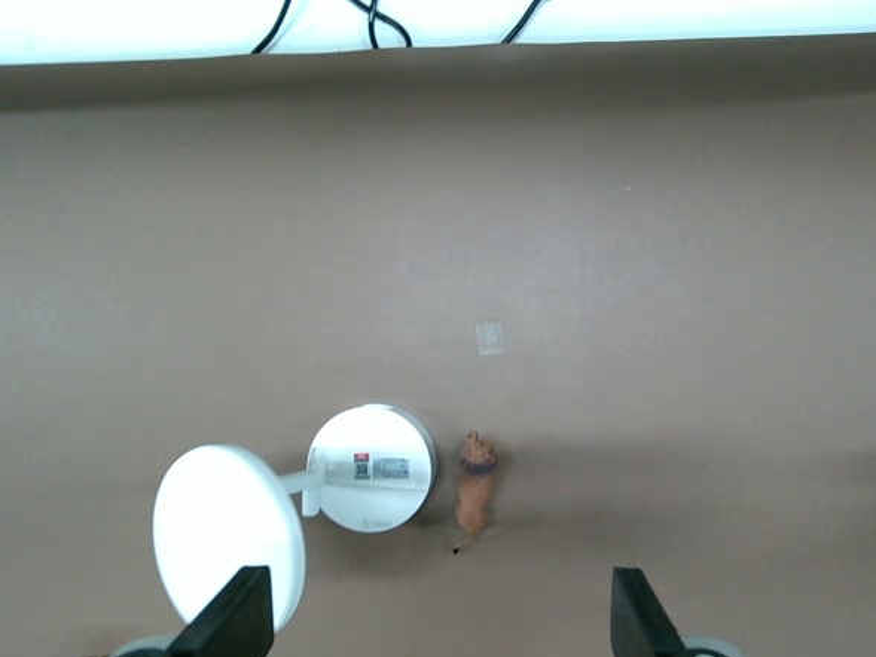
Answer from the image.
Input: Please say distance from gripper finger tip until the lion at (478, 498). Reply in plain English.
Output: From the end effector fingertips to the lion at (478, 498) it is 0.35 meters.
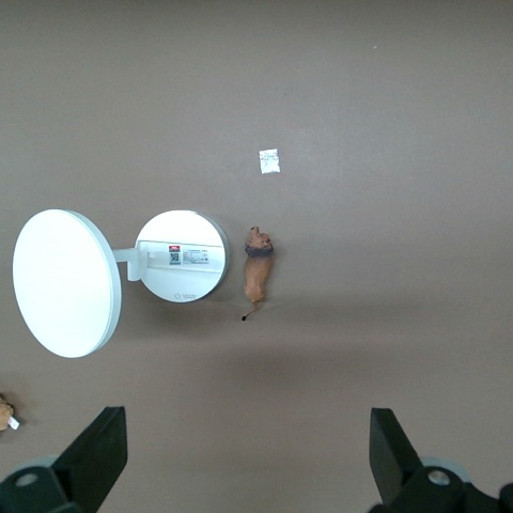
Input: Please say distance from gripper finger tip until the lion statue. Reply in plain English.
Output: From the end effector fingertips to the lion statue it is 0.34 meters.
